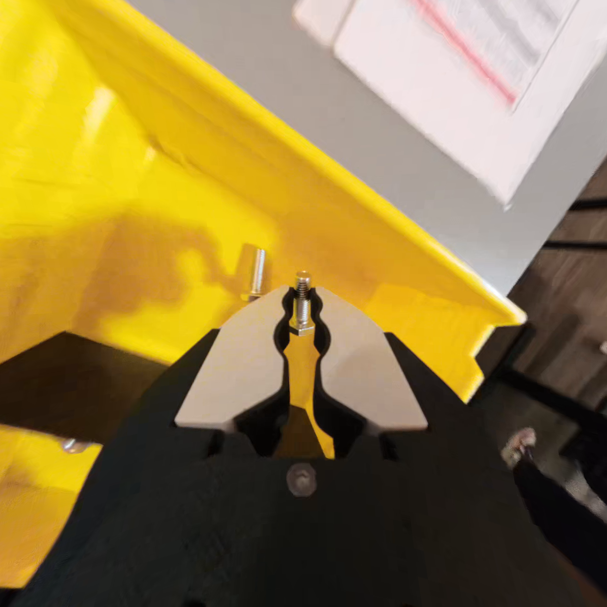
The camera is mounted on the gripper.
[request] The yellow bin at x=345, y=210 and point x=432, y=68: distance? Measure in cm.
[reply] ~16 centimetres.
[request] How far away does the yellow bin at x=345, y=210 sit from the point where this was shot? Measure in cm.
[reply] ~11 centimetres.
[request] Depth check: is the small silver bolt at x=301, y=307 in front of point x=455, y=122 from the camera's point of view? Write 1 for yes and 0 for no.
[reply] 1
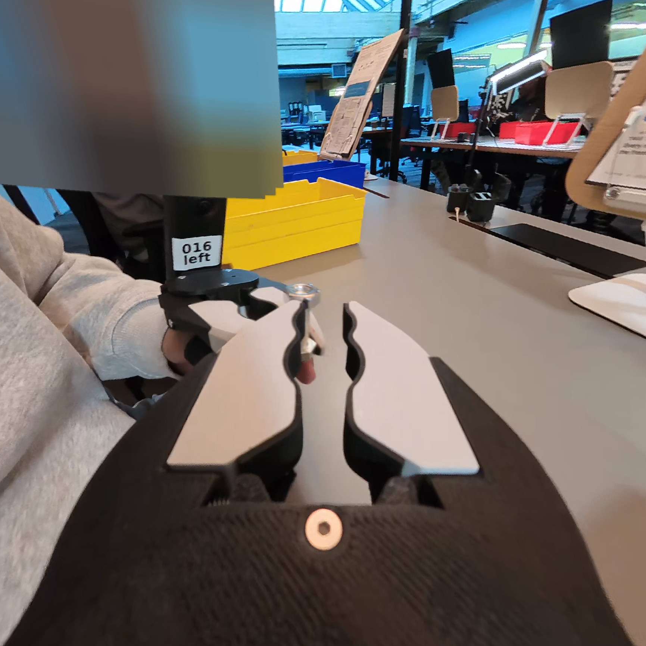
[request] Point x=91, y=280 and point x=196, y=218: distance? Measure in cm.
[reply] ~17 centimetres.
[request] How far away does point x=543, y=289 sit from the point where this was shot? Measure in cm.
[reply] ~44 centimetres.
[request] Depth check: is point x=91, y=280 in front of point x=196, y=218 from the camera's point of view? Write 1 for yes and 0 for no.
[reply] 0
